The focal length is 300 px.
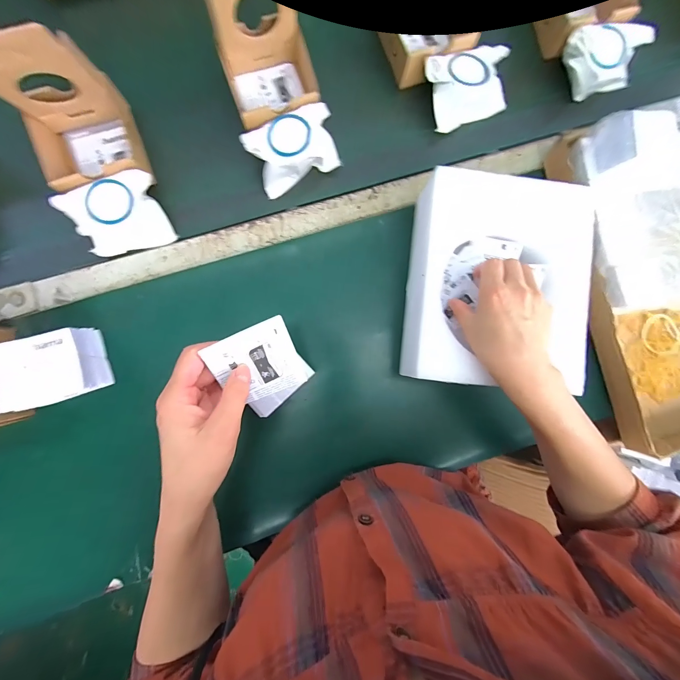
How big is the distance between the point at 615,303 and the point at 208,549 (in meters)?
0.52

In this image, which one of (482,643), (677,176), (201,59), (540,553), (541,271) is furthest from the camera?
(201,59)

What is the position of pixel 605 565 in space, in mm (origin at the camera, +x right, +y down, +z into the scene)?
(202, 171, 231)

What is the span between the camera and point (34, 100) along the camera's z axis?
33.2cm

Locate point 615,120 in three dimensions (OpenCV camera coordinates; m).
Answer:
(0.307, -0.245, 0.339)

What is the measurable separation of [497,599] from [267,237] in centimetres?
41.3

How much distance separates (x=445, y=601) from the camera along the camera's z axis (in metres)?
0.19

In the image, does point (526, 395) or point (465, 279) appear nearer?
point (526, 395)

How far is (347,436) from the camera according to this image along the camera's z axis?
419mm

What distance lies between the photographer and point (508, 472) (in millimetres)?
459

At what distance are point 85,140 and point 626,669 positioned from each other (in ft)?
2.23

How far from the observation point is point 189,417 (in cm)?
24.0

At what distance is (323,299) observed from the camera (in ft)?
1.38

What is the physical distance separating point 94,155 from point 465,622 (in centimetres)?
60.8

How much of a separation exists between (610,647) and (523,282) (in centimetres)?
26.4

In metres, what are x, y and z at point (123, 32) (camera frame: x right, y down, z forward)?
(-0.300, -0.426, 0.420)

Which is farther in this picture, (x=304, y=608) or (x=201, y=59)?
(x=201, y=59)

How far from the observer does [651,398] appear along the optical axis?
15.43 inches

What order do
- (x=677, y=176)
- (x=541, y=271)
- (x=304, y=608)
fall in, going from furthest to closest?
(x=677, y=176) > (x=541, y=271) > (x=304, y=608)

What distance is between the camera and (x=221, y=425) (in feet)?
0.80

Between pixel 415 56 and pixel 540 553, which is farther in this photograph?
pixel 415 56

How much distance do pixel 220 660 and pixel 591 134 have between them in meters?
0.61

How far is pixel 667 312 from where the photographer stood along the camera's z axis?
0.41 meters
